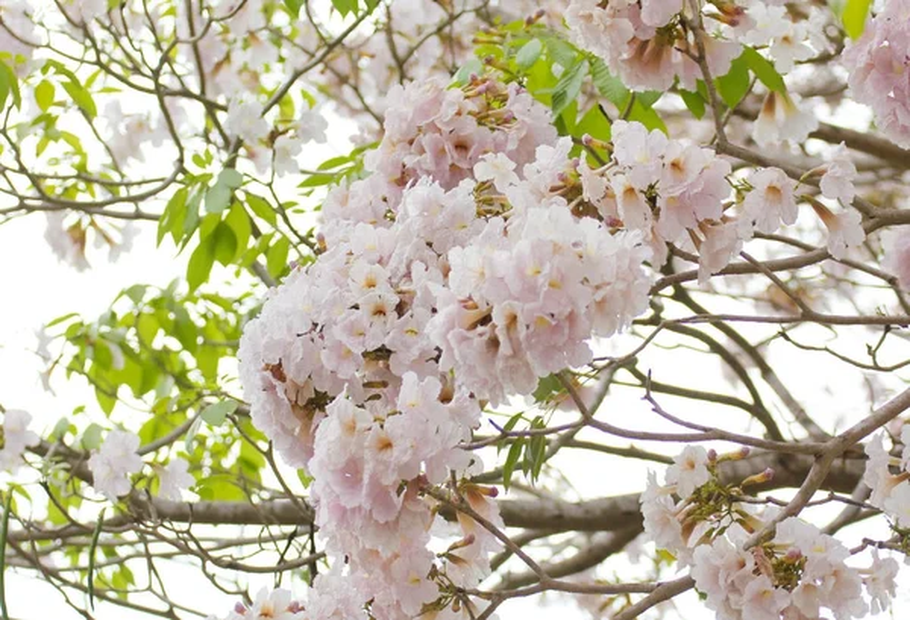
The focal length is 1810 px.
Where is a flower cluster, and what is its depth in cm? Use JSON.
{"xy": [707, 197], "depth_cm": 141.0}
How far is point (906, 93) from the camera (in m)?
1.548
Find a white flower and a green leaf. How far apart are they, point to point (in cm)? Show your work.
White flower: at (116, 464), depth ≈ 208.6 cm
Green leaf: at (93, 557), depth ≈ 172.6 cm
Gap across the image ≈ 7.4 cm
Depth gap = 208.6 - 172.6 = 36.0 cm
Total distance = √(gap across the image² + depth gap²) = √(7.4² + 36.0²) = 36.8 cm
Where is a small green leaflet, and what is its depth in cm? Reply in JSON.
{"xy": [569, 87], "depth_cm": 166.6}
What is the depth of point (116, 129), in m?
2.821
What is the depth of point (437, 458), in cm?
137.4
